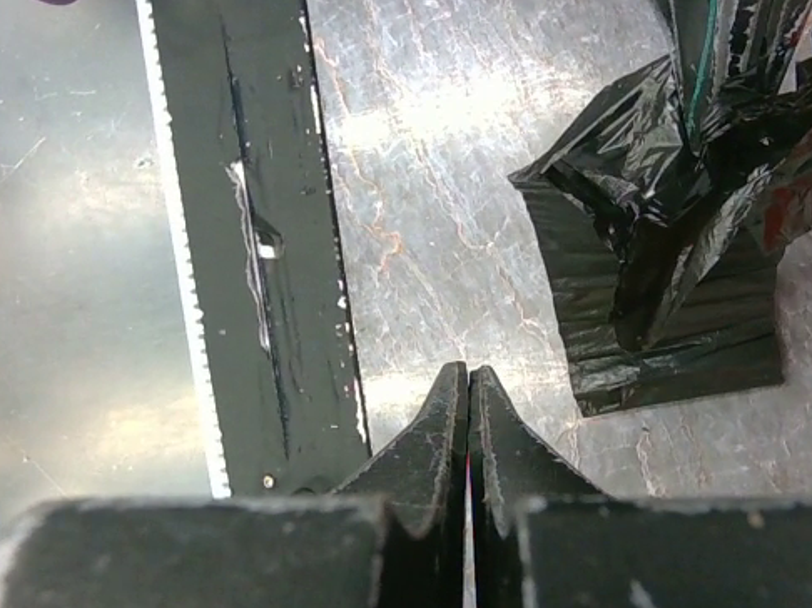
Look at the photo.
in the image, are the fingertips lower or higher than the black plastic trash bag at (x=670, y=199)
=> lower
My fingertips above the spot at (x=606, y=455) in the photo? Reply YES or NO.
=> YES
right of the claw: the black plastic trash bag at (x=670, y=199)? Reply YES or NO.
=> YES
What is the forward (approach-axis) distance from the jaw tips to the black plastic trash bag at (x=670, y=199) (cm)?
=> 2 cm
